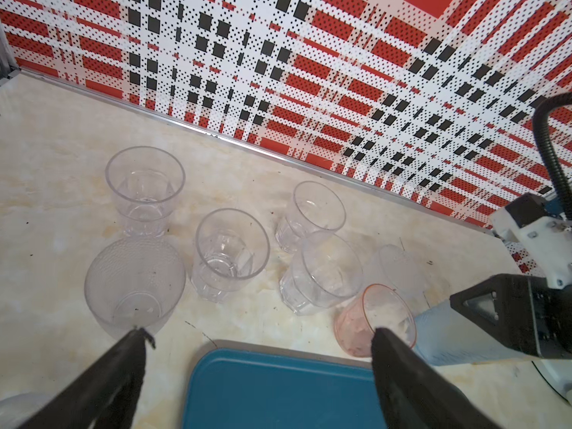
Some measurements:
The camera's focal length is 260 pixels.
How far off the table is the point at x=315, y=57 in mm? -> 183
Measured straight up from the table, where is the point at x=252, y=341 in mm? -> 0
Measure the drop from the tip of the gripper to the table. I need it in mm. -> 227
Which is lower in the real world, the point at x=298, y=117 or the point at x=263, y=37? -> point at x=298, y=117
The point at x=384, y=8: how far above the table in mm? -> 282
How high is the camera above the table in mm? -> 326
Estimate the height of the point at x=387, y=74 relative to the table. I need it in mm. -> 204
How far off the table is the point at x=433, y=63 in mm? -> 249
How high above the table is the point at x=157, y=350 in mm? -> 0
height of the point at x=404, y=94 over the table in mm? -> 186
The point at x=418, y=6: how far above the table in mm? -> 303
